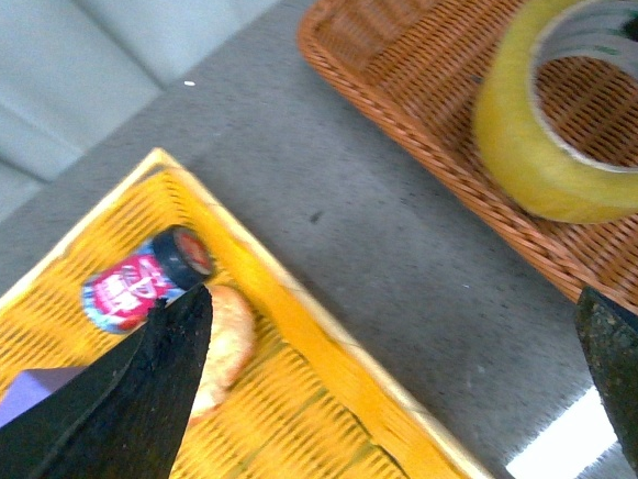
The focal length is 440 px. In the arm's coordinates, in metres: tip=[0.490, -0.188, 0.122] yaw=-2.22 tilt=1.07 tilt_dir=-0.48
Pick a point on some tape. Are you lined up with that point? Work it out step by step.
Tape: at (547, 160)
Where the gripper would land if lowered straight down: (453, 408)
Error right in the image ≈ 0.061 m
Error up in the image ≈ 0.092 m
Image right, in the arm's axes = (cos(yaw), sin(yaw)) = (cos(-2.22), sin(-2.22)) = (-0.605, -0.797)
Image up, in the arm's axes = (-sin(yaw), cos(yaw)) = (0.797, -0.605)
Move = error right × image right + error up × image up = 0.061 × (-0.605, -0.797) + 0.092 × (0.797, -0.605) = (0.036, -0.104) m
New position = tip + move = (0.490, -0.188) + (0.036, -0.104) = (0.526, -0.292) m
Length of the move = √(0.036² + (-0.104)²) = 0.110 m
Lined up (within 0.02 m)? 0.110 ≥ 0.02, so no
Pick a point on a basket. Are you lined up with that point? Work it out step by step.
Basket: at (413, 49)
Where the gripper would land if lowered straight down: (453, 408)
Error right in the image ≈ 0.000 m
Error up in the image ≈ 0.265 m
Image right, in the arm's axes = (cos(yaw), sin(yaw)) = (cos(-2.22), sin(-2.22)) = (-0.605, -0.797)
Image up, in the arm's axes = (-sin(yaw), cos(yaw)) = (0.797, -0.605)
Move = error right × image right + error up × image up = 0.000 × (-0.605, -0.797) + 0.265 × (0.797, -0.605) = (0.211, -0.160) m
New position = tip + move = (0.490, -0.188) + (0.211, -0.160) = (0.701, -0.348) m
Length of the move = √(0.211² + (-0.160)²) = 0.265 m
Lined up (within 0.02 m)? 0.265 ≥ 0.02, so no
